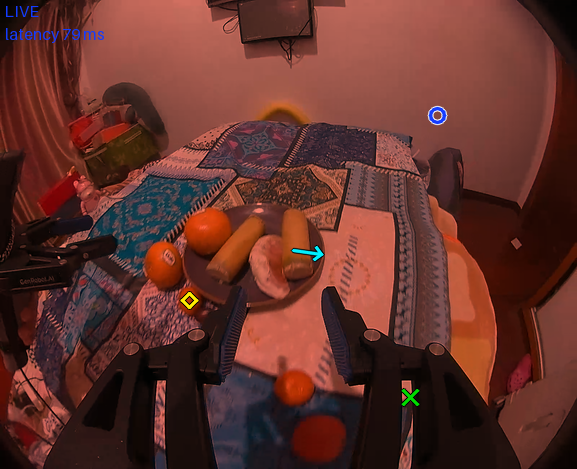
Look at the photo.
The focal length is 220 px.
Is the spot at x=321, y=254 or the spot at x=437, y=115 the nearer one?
the spot at x=321, y=254
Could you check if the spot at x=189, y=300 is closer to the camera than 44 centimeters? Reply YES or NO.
YES
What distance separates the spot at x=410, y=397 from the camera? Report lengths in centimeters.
15.7 centimeters
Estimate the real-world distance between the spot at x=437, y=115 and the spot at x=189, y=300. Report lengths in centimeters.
151.4 centimeters
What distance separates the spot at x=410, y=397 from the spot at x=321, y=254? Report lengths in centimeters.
20.8 centimeters
